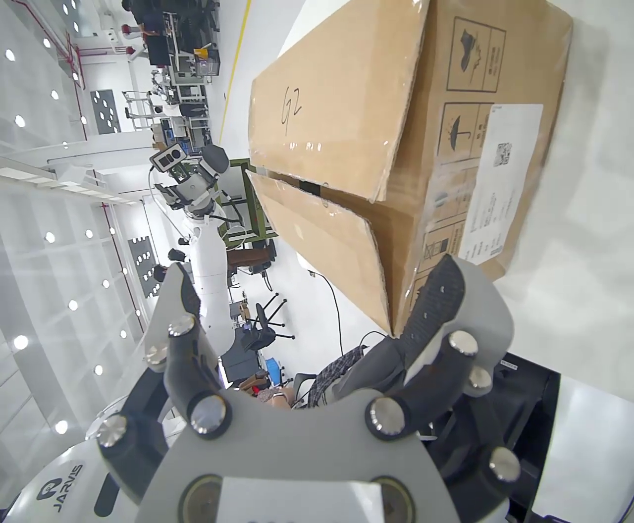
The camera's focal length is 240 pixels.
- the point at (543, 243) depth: 0.2 meters
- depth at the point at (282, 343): 3.9 meters
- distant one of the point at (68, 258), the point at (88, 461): the point at (68, 258)
